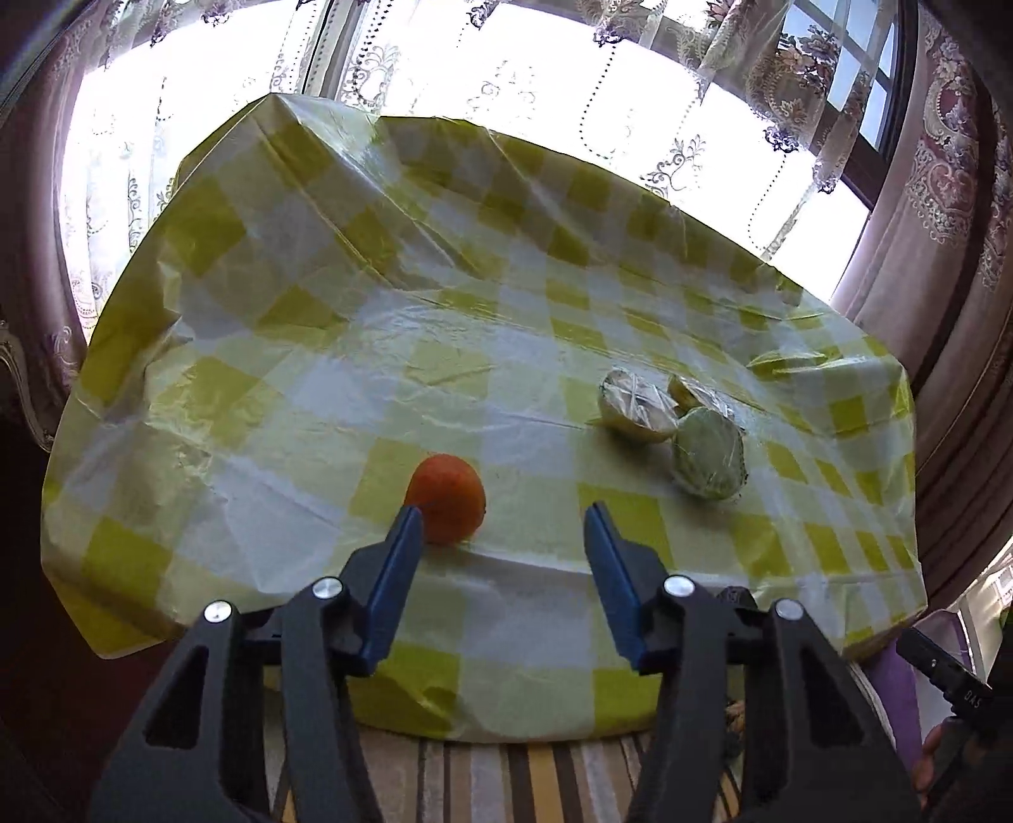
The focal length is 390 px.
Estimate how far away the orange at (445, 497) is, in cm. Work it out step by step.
True span ~ 3.7 cm
Edge pixels: (423, 460), (469, 537)
Apparent span = sqrt((469 - 423)**2 + (537 - 460)**2) = 90 px
Depth = focal length * true span / apparent span = 390 * 3.7 / 90 = 16.0 cm
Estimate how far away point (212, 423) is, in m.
0.14
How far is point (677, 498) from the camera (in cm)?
23.5
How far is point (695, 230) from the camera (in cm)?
56.4
